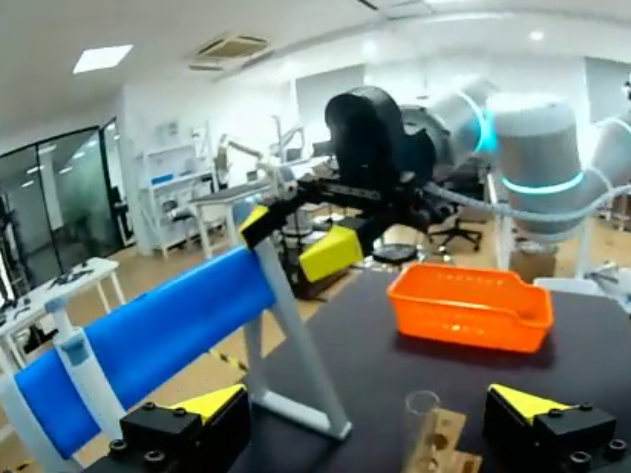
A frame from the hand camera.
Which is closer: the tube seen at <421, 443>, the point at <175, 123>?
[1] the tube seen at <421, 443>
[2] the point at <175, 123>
[1]
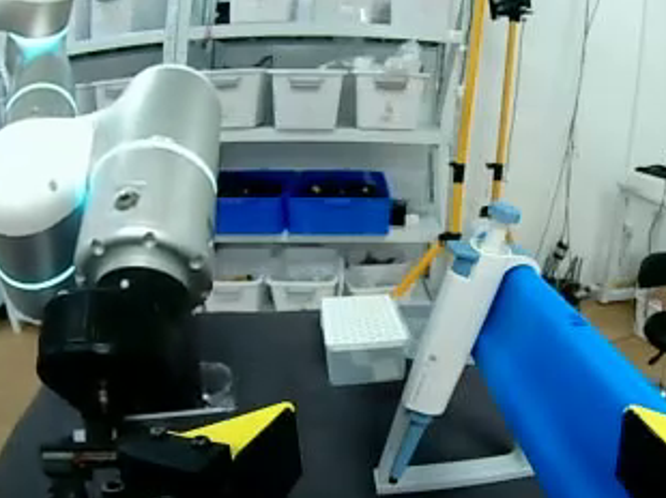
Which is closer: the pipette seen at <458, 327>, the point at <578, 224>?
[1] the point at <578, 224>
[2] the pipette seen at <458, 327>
[2]
